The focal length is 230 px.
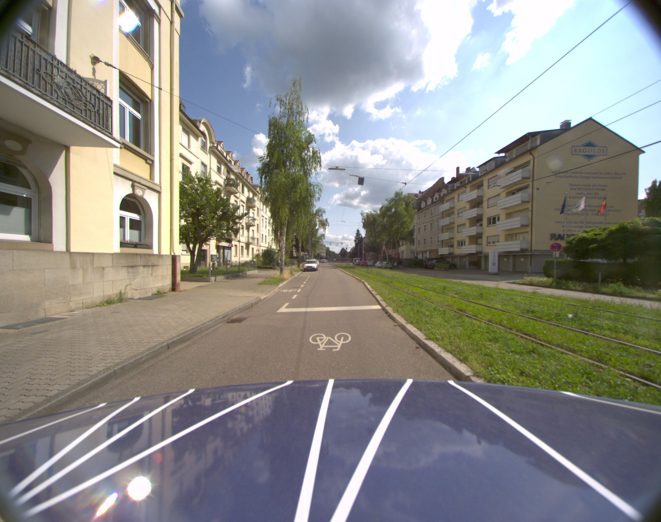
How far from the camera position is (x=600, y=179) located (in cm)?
2692

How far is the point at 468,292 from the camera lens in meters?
11.4

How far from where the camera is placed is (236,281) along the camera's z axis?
15281 millimetres

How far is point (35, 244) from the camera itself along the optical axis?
546 centimetres

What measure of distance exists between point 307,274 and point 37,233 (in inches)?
778

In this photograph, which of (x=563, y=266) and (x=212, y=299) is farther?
(x=563, y=266)

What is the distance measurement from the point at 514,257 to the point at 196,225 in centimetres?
3547

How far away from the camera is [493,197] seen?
110ft

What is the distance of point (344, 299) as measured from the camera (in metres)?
9.13

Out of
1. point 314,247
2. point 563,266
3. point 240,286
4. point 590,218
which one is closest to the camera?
point 240,286

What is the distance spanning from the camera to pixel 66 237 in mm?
5799

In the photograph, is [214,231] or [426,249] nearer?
[214,231]

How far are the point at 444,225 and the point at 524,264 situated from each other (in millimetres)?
19642

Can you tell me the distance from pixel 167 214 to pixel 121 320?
5.24m

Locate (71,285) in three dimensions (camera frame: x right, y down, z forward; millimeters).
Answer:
(-6540, 538, 5838)

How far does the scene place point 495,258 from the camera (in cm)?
2639

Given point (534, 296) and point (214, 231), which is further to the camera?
point (214, 231)

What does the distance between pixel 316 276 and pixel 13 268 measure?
18022 millimetres

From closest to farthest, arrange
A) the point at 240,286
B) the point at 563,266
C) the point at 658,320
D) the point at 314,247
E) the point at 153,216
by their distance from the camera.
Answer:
the point at 658,320 → the point at 153,216 → the point at 240,286 → the point at 563,266 → the point at 314,247

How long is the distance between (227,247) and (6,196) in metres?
25.7

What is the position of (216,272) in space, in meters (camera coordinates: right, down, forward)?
(-8.77, 0.71, 17.65)

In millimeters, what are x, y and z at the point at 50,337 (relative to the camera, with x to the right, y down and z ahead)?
(-5470, 1444, 4515)

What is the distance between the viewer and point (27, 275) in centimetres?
496
